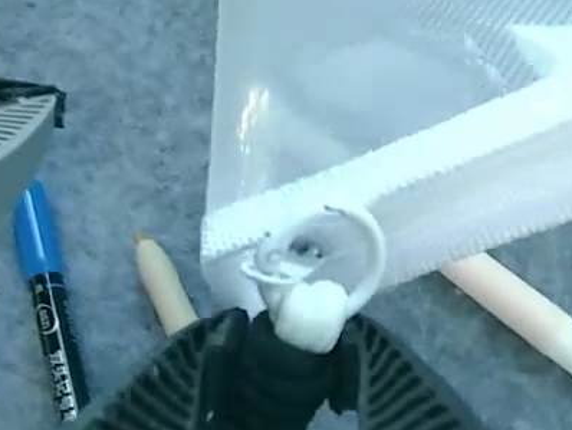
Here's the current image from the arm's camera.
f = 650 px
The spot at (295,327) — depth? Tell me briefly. The depth is 115 mm.
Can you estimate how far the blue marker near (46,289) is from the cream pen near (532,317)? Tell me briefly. It's about 150 mm.
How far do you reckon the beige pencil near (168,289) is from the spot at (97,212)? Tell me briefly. That's roughly 48 mm.
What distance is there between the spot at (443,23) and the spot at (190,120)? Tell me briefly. About 93 mm apart.
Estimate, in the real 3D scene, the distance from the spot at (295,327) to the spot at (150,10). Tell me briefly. It comes to 184 mm.
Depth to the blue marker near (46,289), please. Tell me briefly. The depth is 216 mm.
